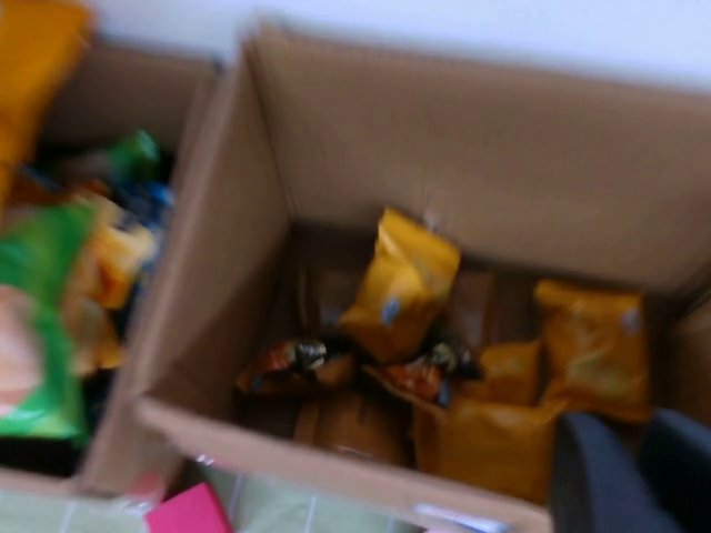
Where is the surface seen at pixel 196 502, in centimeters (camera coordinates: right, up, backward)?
(-8.5, -13.0, -38.3)

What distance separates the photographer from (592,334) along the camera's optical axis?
16.37 inches

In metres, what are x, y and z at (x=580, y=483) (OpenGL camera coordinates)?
(0.031, -0.028, -0.090)

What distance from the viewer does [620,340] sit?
41.2cm

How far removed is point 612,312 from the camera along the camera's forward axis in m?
0.419

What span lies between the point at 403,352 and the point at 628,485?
0.316 meters

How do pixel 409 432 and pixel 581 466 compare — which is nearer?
pixel 581 466

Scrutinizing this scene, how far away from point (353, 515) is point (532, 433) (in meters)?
0.114

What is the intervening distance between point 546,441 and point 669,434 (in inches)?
11.35

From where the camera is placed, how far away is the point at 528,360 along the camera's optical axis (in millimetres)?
418

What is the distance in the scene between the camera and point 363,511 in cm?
39.3

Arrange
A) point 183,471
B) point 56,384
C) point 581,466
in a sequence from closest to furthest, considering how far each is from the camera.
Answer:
1. point 581,466
2. point 56,384
3. point 183,471

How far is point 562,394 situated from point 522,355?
0.107ft

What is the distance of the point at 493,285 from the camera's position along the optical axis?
0.441 metres

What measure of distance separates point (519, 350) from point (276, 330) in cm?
15.7

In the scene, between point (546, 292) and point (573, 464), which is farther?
point (546, 292)

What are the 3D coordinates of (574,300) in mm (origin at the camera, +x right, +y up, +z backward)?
(145, -17, -427)

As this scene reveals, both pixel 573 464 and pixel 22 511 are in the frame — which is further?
pixel 22 511

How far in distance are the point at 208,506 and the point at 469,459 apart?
0.151 meters

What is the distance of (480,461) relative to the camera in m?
0.384

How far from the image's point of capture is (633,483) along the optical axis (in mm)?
89

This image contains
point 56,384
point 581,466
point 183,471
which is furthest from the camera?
point 183,471

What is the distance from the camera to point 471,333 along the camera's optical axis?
0.426 meters
